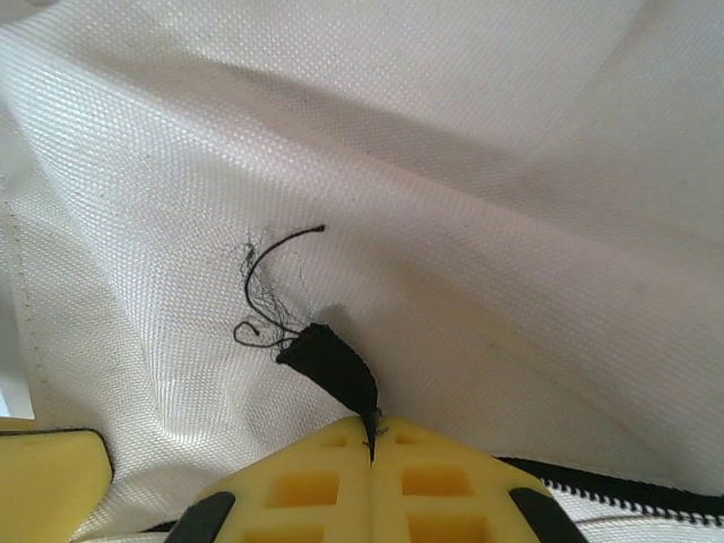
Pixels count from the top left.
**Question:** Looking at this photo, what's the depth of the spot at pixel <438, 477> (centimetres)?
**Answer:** ~7.1 centimetres.

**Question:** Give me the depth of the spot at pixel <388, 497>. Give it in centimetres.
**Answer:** ~6.1 centimetres.

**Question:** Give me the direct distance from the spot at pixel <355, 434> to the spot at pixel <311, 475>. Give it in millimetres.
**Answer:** ~13 millimetres.

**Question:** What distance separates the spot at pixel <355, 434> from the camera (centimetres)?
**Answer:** ~8.1 centimetres.

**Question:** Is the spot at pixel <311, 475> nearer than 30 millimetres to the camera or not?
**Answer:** No.

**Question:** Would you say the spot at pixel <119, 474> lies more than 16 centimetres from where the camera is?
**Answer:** No.

